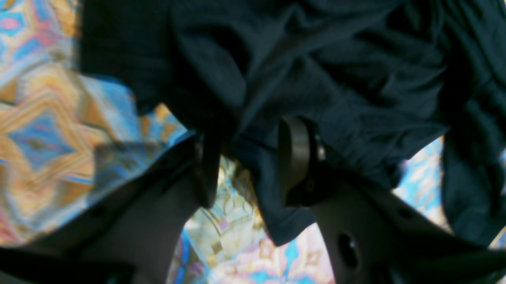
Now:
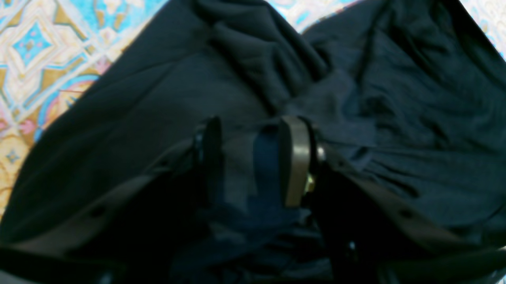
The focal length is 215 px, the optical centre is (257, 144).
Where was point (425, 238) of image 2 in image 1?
on the gripper
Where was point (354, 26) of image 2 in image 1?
out of view
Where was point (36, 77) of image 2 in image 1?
out of view
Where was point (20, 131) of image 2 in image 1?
out of view
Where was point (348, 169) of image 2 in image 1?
on the gripper
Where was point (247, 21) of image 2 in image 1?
out of view
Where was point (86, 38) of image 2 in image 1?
out of view
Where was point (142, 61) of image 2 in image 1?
out of view
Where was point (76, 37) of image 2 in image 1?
out of view
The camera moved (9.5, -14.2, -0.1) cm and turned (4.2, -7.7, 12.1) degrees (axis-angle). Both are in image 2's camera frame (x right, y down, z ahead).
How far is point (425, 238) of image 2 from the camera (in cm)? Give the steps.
Match in image 1: it moves with the camera, so can't triangulate
Estimated depth ≈ 5.0 cm
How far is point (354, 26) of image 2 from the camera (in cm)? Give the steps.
Match in image 1: out of view, so can't triangulate
Estimated depth ≈ 18.3 cm
